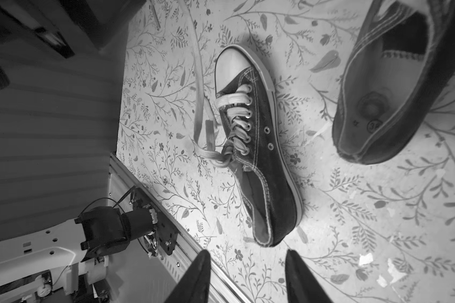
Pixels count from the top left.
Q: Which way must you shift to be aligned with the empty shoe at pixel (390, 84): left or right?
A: right
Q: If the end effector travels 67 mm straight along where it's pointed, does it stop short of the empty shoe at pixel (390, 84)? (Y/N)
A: Y
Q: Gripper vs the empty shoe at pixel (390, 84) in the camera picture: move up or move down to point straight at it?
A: up
